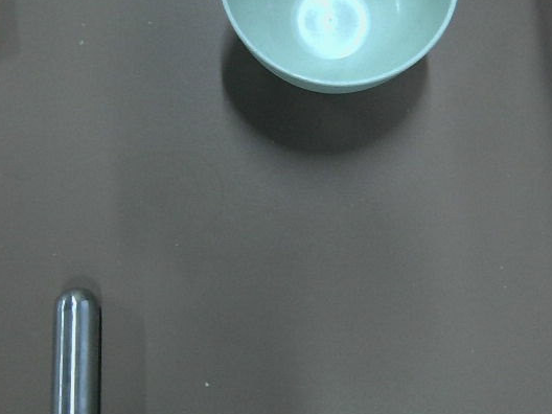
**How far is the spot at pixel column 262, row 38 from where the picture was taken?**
The spot at pixel column 262, row 38 sits about 29.2 cm away.

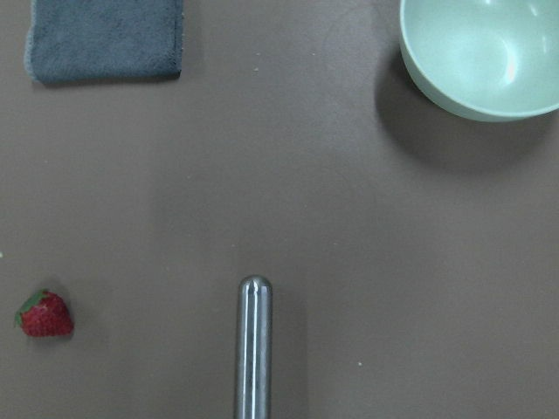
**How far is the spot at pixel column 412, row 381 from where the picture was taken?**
The spot at pixel column 412, row 381 sits about 27.9 cm away.

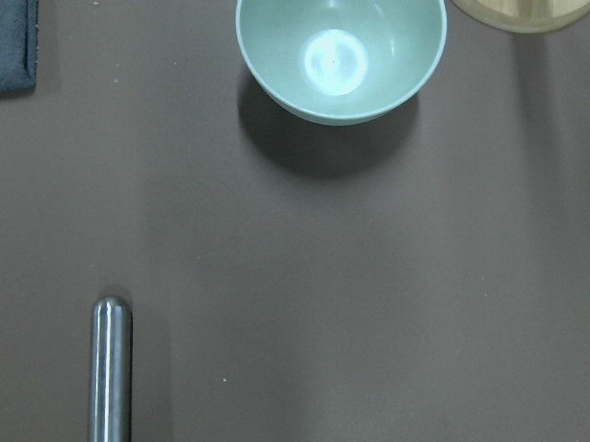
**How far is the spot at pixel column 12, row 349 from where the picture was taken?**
The spot at pixel column 12, row 349 sits about 29.1 cm away.

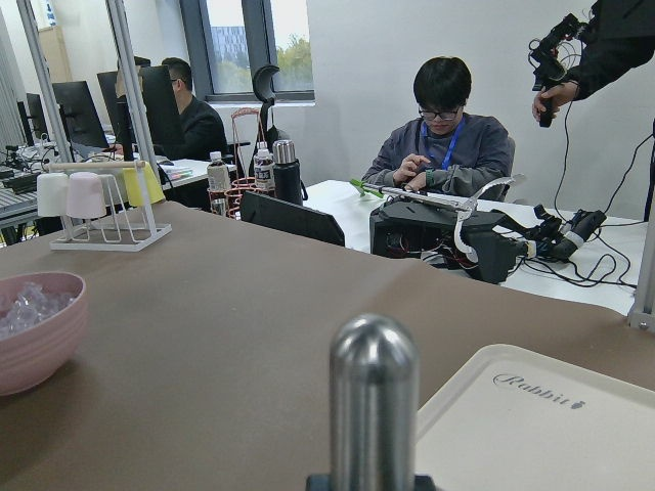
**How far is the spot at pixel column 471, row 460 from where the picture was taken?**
The spot at pixel column 471, row 460 sits about 41.2 cm away.

